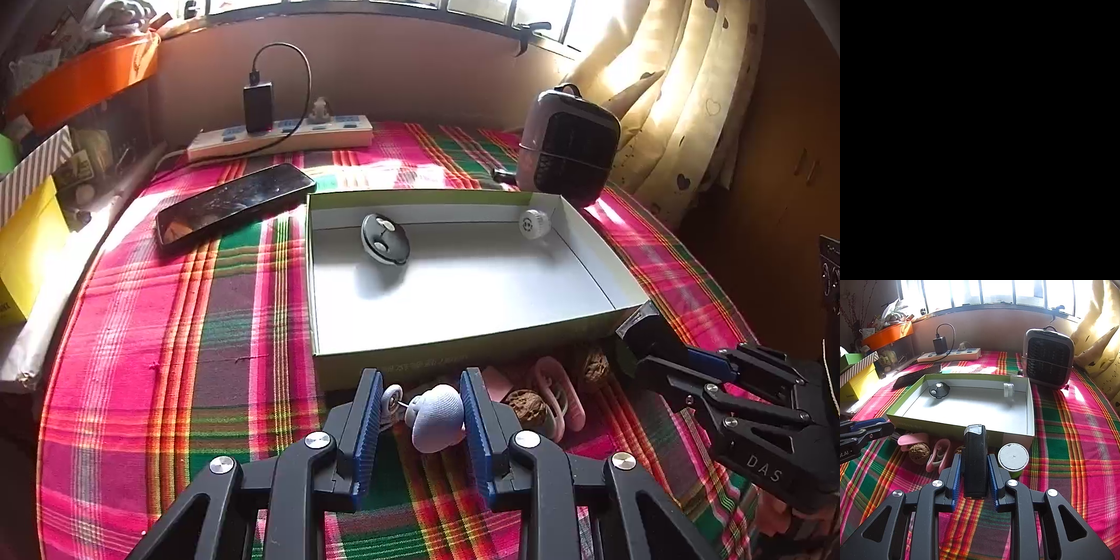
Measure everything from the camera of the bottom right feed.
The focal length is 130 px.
The camera is separated from the small white cap at (1008, 390) by 237 mm.
From where the picture was taken, the plaid-covered worktop at (1082, 431) is about 186 mm away.
From pixel (968, 488) to the green-sided spool at (1014, 460) it is 62 mm.
The distance of the dark round disc at (939, 390) from the small white cap at (1008, 390) is about 140 mm.
The distance between the lens and pixel (968, 488) is 91 mm.
As far as I can tell, the walnut at (919, 453) is 152 mm from the camera.
